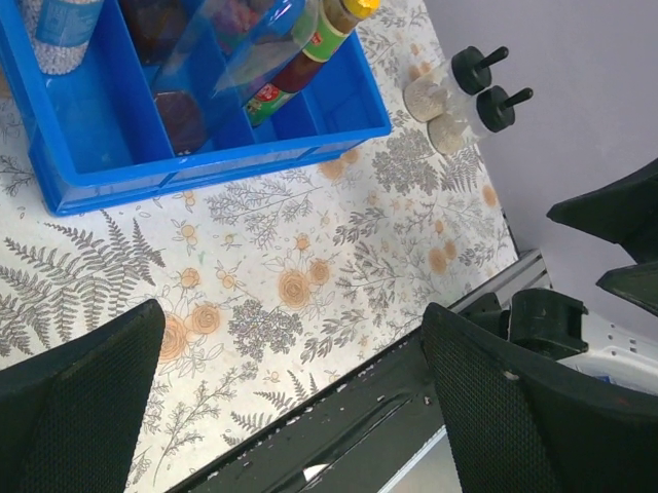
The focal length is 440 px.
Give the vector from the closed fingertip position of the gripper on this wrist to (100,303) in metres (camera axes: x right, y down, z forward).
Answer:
(-0.169, 0.025, 0.189)

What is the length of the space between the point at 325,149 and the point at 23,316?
0.307m

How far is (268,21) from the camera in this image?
258 mm

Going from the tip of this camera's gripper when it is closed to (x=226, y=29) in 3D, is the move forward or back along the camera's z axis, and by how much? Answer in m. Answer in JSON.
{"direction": "forward", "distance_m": 0.136}

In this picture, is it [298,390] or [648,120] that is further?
[648,120]

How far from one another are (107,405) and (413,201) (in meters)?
0.573

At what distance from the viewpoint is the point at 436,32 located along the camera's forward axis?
0.807 m

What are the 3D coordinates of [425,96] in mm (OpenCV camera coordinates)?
(141, -223, 666)

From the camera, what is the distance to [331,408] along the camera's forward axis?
0.459 metres

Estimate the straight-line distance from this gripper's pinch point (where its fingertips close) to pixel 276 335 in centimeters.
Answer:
29.9

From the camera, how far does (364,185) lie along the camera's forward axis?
57.6cm

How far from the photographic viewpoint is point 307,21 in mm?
273

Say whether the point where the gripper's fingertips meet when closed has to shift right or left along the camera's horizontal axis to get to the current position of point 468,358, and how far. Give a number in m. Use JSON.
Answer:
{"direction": "right", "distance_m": 0.046}

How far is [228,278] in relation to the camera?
1.369 ft

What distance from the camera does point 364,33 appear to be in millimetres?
655

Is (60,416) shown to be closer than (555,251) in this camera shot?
Yes

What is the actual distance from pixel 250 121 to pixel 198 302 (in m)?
0.187

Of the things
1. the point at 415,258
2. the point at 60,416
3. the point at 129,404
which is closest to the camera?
the point at 60,416

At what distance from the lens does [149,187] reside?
1.195ft

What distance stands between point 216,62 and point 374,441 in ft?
1.336

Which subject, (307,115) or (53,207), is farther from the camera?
(307,115)

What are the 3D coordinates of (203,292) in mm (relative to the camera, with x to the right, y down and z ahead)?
(-116, 42, 397)

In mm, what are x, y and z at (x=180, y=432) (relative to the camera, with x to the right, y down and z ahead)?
(-123, 154, 355)

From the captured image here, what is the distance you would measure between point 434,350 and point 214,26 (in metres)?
0.260

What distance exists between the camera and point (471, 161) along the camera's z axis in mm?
770

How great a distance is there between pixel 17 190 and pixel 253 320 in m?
0.225

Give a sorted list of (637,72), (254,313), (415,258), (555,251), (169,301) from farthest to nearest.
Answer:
1. (555,251)
2. (637,72)
3. (415,258)
4. (254,313)
5. (169,301)
